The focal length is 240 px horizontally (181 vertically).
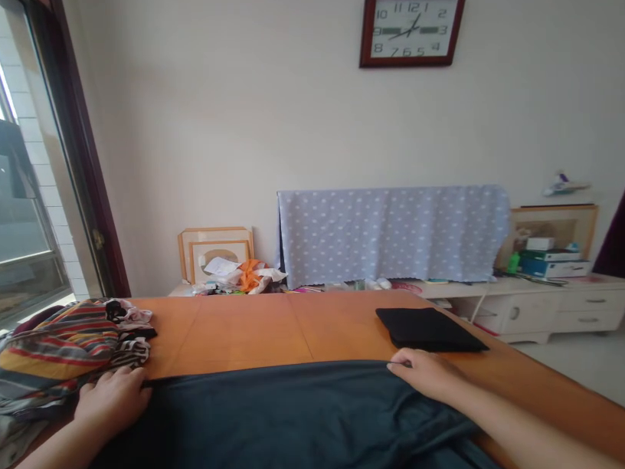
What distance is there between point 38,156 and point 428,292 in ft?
7.682

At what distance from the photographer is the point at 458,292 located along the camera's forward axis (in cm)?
171.8

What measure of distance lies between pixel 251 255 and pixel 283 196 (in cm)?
58.3

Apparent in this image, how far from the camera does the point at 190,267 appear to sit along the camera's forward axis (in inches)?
59.18

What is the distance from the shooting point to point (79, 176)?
0.995 metres

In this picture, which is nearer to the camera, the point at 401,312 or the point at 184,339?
the point at 184,339

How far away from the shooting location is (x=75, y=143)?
975 mm

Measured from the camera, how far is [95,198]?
1.061 m

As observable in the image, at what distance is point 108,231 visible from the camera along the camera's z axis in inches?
44.66

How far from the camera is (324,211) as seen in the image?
1427 mm

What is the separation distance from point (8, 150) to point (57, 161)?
1365 mm

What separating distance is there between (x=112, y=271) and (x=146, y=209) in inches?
22.12

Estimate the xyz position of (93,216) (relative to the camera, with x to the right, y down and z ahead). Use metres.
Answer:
(-1.135, -0.134, 1.062)

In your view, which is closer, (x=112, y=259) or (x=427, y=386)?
(x=427, y=386)

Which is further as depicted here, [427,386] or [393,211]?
[393,211]

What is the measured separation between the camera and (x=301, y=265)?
56.99 inches

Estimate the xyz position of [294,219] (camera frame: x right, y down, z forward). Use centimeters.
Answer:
(-11.2, -10.7, 137.4)

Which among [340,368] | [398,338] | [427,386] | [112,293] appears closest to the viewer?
[427,386]

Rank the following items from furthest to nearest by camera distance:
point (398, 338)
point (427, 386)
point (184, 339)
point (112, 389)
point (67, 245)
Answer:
1. point (67, 245)
2. point (398, 338)
3. point (184, 339)
4. point (427, 386)
5. point (112, 389)

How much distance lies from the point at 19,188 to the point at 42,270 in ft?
3.400

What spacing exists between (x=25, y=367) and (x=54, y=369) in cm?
4.8

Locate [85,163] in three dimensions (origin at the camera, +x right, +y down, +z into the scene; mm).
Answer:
(-1097, -471, 1009)

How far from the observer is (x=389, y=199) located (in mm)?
1525
